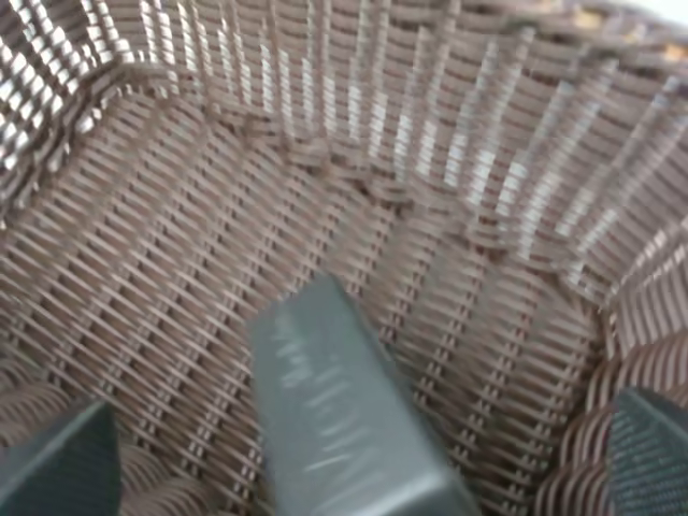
Along the viewing direction, how far away is point (502, 105)? Tell me briefly.
Its depth is about 0.211 m.
How far off is the basket floor at (215, 215) from whoever took this picture? Tell me briefly.
Roughly 0.272 m.
What's the distance from my viewpoint to point (209, 363)? Tell me briefly.
It's 0.246 m away.
Depth to point (68, 130), please. Tell me briefly.
0.282 m or so.
What is the depth value of point (506, 432)? Tell me briefly.
I'd say 0.231 m.
What's the distance from my viewpoint to point (138, 61)? Tell me briefly.
About 0.285 m.
what is distance of point (125, 104) to the camera
Tell me briefly.
The depth is 0.292 m.
Estimate depth: point (546, 176). Tell me briefly.
Approximately 0.225 m.
